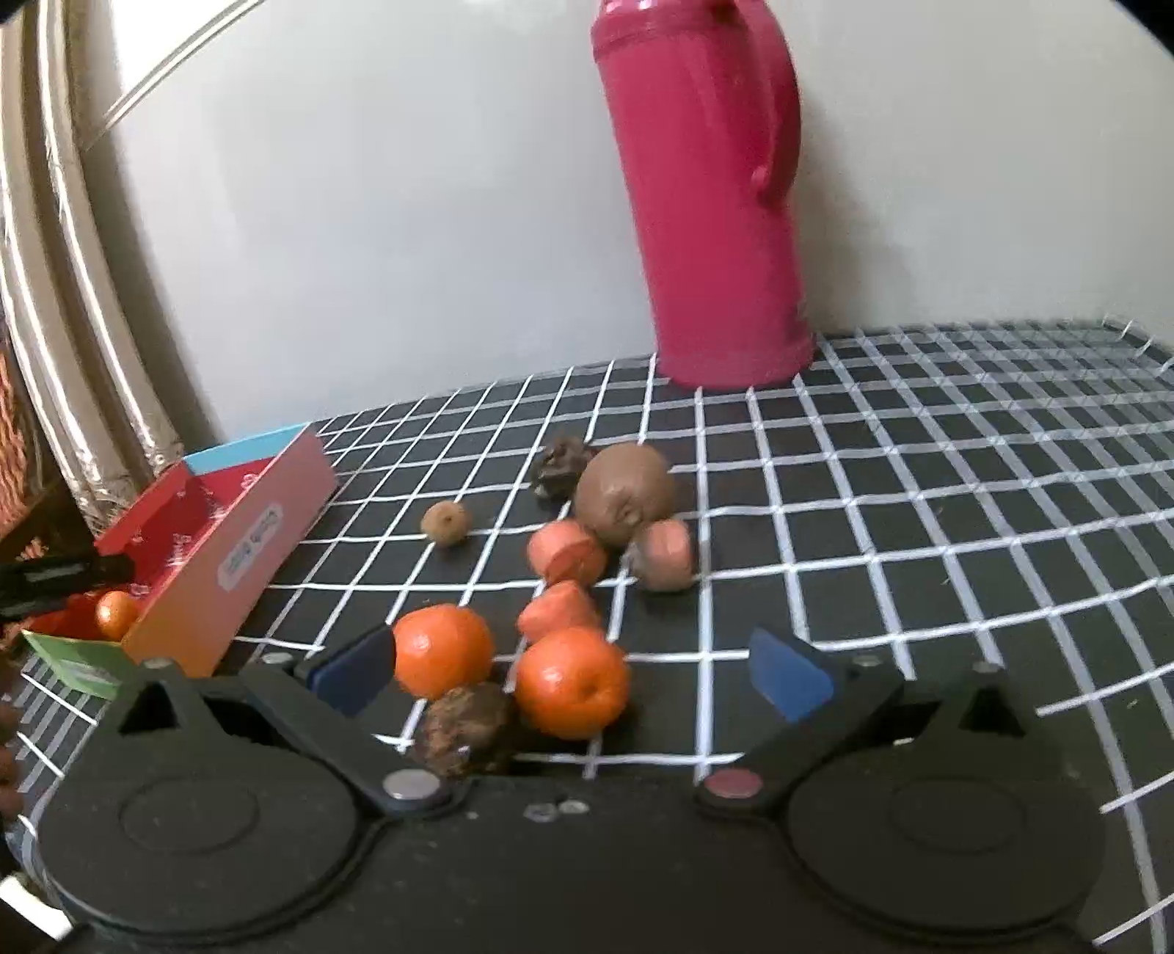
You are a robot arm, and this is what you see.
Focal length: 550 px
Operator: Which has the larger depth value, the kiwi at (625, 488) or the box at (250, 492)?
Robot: the box
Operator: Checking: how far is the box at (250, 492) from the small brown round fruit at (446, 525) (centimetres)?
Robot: around 14 centimetres
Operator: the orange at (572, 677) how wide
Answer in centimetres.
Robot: around 4 centimetres
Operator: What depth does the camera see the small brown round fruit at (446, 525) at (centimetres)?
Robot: around 30 centimetres
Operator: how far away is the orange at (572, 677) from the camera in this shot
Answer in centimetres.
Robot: around 17 centimetres
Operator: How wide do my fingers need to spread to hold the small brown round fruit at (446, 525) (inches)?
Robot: around 1 inch
